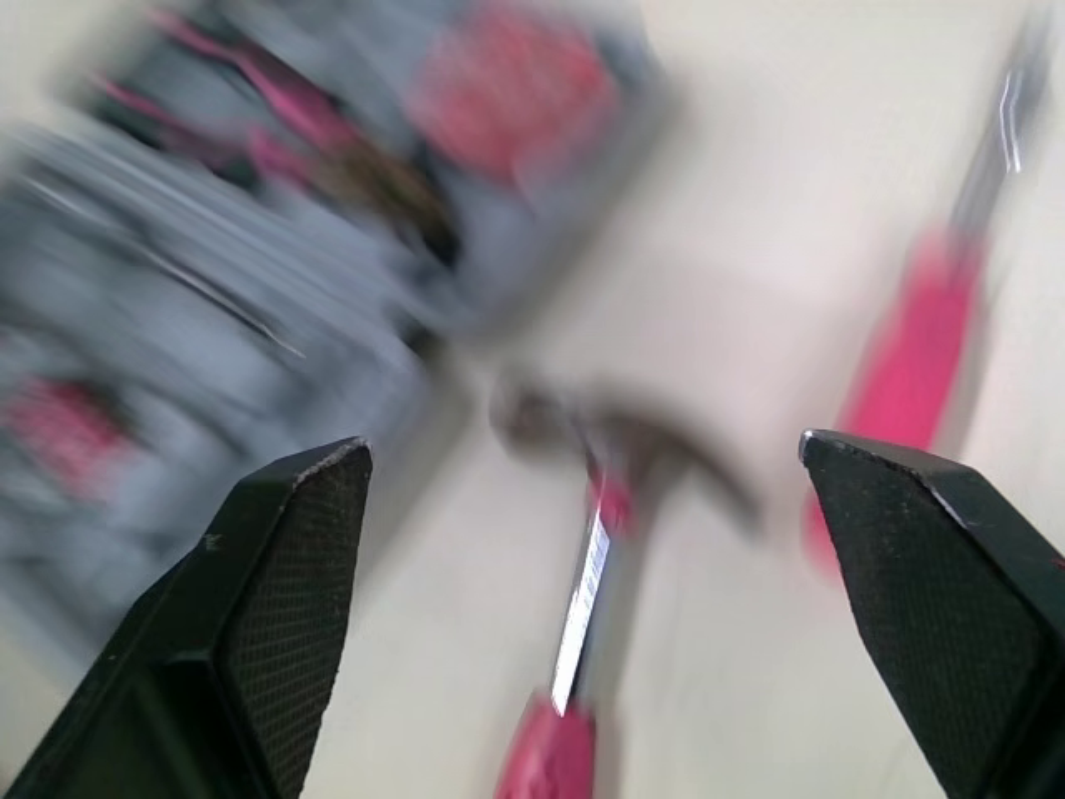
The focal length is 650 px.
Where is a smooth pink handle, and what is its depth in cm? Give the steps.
Location: (553, 749)
Opposite edges: (511, 747), (593, 750)
Apparent span = √((593 − 511)² + (750 − 747)²) = 82 px
Real span ≈ 2.0 cm
Depth = focal length × real span ÷ apparent span = 650 × 2.0 ÷ 82 = 15.9 cm
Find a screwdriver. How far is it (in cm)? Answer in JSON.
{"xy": [901, 392], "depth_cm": 16.6}
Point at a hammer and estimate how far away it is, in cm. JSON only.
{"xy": [638, 453], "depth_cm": 18.4}
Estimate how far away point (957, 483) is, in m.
0.07
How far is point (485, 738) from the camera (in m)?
0.17
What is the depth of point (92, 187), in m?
0.25
